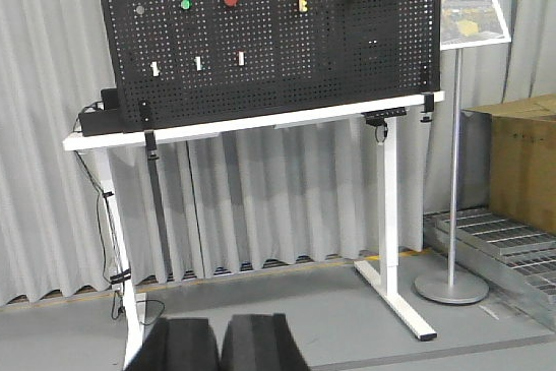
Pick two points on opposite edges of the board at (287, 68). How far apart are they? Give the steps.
True span ≈ 98.3 cm
Endpoints: (113, 68), (439, 68)
Span in pixels = 439 − 113 = 326 px
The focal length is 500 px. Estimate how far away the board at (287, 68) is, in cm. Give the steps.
Depth = focal length × true span ÷ span in pixels = 500 × 98.3 ÷ 326 = 150.8 cm
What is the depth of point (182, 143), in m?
2.17
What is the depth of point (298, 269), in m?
2.42
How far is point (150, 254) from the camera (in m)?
2.38
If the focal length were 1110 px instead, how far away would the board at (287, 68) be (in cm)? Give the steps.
Depth = focal length × true span ÷ span in pixels = 1110 × 98.3 ÷ 326 = 334.7 cm
